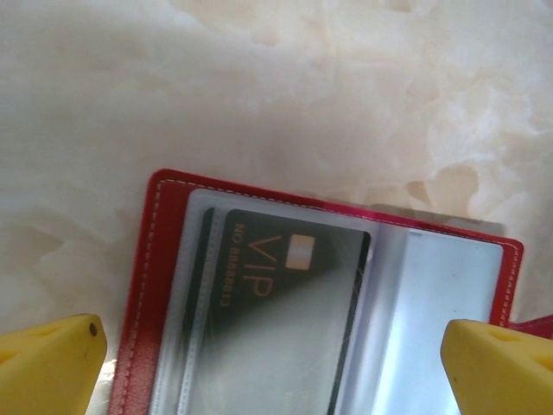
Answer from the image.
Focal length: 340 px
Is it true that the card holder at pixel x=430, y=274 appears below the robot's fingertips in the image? No.
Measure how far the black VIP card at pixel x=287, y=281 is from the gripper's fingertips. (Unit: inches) 0.8 inches.
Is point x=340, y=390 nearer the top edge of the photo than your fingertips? No.
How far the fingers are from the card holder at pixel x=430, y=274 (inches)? 2.8 inches.
